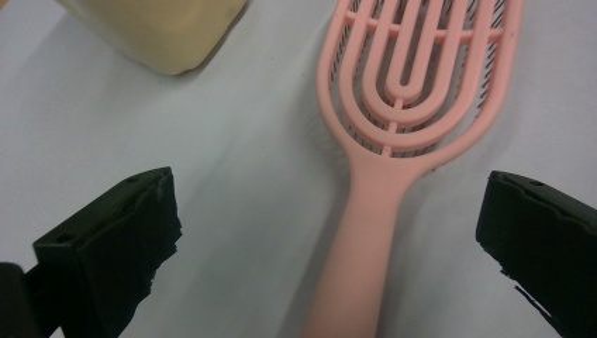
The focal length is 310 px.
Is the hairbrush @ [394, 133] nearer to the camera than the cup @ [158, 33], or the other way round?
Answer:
hairbrush
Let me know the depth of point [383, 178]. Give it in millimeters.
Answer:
120
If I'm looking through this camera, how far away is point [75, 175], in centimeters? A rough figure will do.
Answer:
18
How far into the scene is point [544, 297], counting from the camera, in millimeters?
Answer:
71
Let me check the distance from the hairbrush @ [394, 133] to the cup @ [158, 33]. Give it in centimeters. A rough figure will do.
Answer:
12
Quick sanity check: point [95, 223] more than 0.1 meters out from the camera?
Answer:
No.
